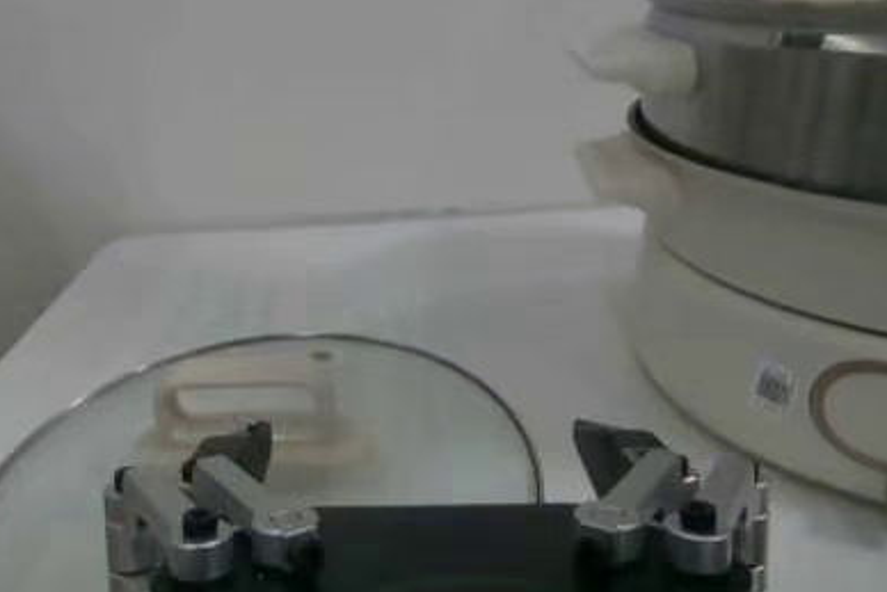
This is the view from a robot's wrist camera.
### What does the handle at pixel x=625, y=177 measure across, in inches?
1.2 inches

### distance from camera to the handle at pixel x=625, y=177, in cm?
38.1 centimetres

